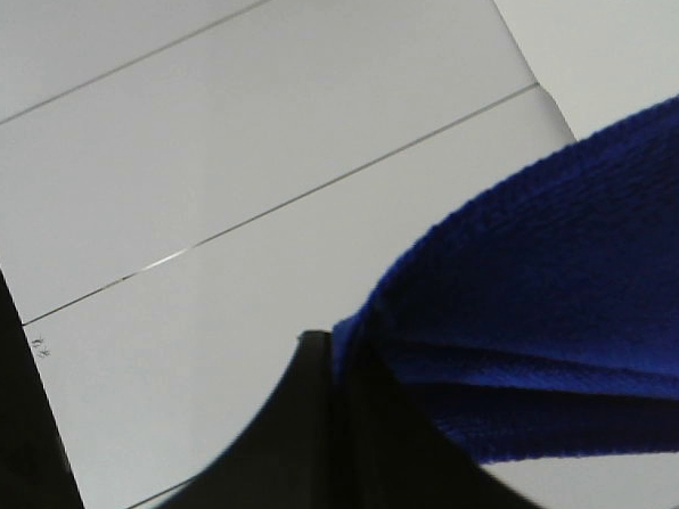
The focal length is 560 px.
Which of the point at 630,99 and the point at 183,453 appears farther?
the point at 183,453

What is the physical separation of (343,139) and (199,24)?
38.5 cm

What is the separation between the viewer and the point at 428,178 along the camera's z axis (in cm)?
111.0

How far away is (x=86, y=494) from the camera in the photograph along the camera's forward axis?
3.504 feet

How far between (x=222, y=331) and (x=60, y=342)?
1.039 feet

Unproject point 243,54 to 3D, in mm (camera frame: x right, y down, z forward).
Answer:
(-198, -412, 1135)

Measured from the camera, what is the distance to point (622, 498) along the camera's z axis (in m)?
1.004

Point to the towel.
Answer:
[563,305]

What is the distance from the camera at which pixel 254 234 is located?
3.610 feet

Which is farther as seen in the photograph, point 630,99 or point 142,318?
point 142,318

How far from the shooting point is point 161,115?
3.693 feet

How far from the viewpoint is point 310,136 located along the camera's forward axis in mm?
1118

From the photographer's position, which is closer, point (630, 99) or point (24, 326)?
point (630, 99)

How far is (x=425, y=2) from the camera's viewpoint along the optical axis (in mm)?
1146

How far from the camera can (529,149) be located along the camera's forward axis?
3.669 ft

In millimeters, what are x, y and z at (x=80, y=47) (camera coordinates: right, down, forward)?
(-534, -427, 1139)

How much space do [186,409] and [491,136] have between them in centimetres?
79.2

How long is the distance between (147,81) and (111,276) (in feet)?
1.314
